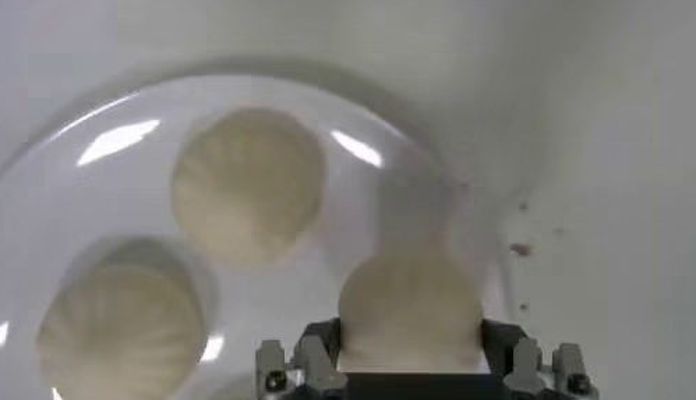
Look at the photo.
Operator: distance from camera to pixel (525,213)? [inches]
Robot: Roughly 13.8 in
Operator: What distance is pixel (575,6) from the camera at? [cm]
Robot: Roughly 36.7 cm
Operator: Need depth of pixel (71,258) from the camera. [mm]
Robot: Roughly 309 mm
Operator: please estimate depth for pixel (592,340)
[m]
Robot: Roughly 0.348 m
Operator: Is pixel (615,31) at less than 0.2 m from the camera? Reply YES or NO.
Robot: NO
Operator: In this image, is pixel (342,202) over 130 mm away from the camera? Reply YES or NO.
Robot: YES
